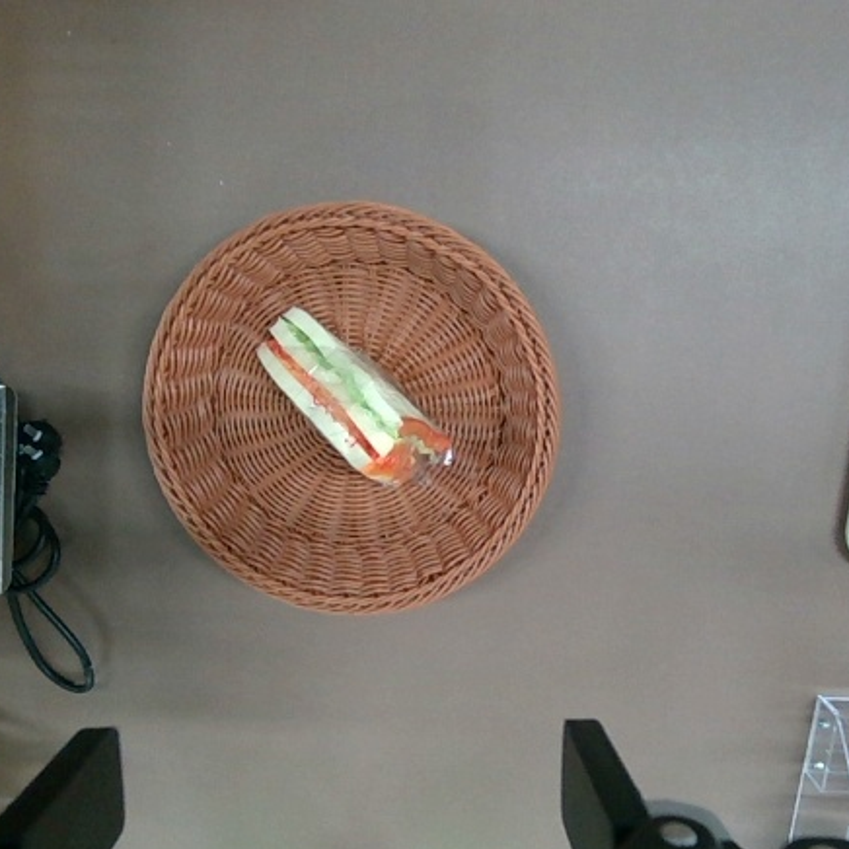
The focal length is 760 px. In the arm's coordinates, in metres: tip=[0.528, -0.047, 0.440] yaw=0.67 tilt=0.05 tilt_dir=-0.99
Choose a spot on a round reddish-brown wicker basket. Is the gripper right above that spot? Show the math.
Round reddish-brown wicker basket: at (221, 507)
Going straight down, the gripper lands at: (427, 451)
Offset right in the picture ≈ -0.158 m
Offset up in the picture ≈ -0.053 m
Picture right, in the arm's axes = (cos(yaw), sin(yaw)) = (cos(0.67), sin(0.67)) = (0.784, 0.621)
Picture up, in the arm's axes = (-sin(yaw), cos(yaw)) = (-0.621, 0.784)
Move = offset right × picture right + offset up × picture up = -0.158 × (0.784, 0.621) + (-0.053) × (-0.621, 0.784) = (-0.091, -0.140) m
Target = tip + move = (0.528, -0.047) + (-0.091, -0.140) = (0.437, -0.187) m
Distance to move = √((-0.091)² + (-0.140)²) = 0.167 m
Lined up (within 0.02 m)? 0.167 ≥ 0.02, so no
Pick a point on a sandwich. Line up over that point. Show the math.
Sandwich: at (355, 396)
Going straight down, the gripper lands at: (427, 451)
Offset right in the picture ≈ -0.045 m
Offset up in the picture ≈ 0.035 m
Picture right, in the arm's axes = (cos(yaw), sin(yaw)) = (cos(0.67), sin(0.67)) = (0.784, 0.621)
Picture up, in the arm's axes = (-sin(yaw), cos(yaw)) = (-0.621, 0.784)
Move = offset right × picture right + offset up × picture up = -0.045 × (0.784, 0.621) + 0.035 × (-0.621, 0.784) = (-0.057, -0.001) m
Target = tip + move = (0.528, -0.047) + (-0.057, -0.001) = (0.471, -0.048) m
Distance to move = √((-0.057)² + (-0.001)²) = 0.057 m
Already lined up (within 0.02 m)? 0.057 ≥ 0.02, so no
